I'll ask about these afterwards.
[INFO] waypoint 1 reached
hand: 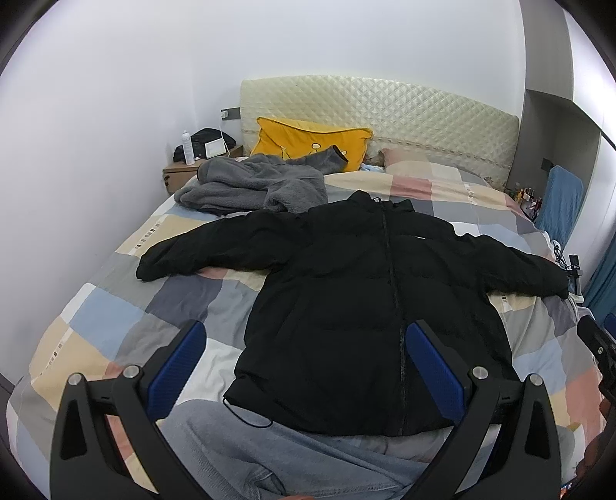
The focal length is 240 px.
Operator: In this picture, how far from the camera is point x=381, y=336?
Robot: Approx. 354 millimetres
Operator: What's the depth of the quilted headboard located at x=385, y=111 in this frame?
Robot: Approx. 1075 millimetres
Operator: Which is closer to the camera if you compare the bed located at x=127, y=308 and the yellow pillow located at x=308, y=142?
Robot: The bed
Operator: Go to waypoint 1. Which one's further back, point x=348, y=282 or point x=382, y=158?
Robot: Point x=382, y=158
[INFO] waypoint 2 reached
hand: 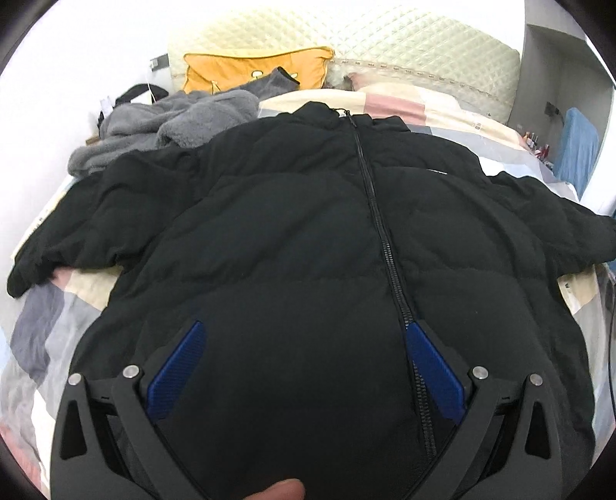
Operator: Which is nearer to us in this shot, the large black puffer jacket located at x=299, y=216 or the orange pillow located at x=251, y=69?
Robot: The large black puffer jacket
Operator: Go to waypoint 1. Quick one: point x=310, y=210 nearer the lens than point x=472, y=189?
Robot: Yes
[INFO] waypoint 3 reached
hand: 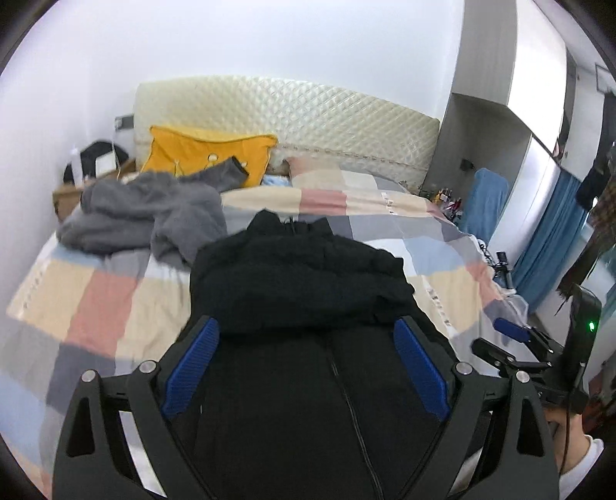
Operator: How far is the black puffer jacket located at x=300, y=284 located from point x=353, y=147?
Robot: Approx. 1006 millimetres
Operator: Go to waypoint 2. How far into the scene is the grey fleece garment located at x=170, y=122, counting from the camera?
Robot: Approx. 326 millimetres
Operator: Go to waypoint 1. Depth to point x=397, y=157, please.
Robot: Approx. 1094 millimetres
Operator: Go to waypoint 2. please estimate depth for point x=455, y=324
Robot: Approx. 122 millimetres
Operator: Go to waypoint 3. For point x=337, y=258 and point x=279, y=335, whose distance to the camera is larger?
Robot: Point x=337, y=258
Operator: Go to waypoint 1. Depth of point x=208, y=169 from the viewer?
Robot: Approx. 913 millimetres
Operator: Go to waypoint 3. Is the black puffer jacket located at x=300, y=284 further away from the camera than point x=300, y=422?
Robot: Yes
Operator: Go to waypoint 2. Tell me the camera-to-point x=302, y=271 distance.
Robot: Approx. 177 millimetres
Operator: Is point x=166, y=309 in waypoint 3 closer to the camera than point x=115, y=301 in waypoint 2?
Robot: No
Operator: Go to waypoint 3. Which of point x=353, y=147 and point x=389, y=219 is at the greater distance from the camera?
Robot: Point x=353, y=147
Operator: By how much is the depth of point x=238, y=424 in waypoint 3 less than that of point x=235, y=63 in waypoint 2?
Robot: 439 millimetres
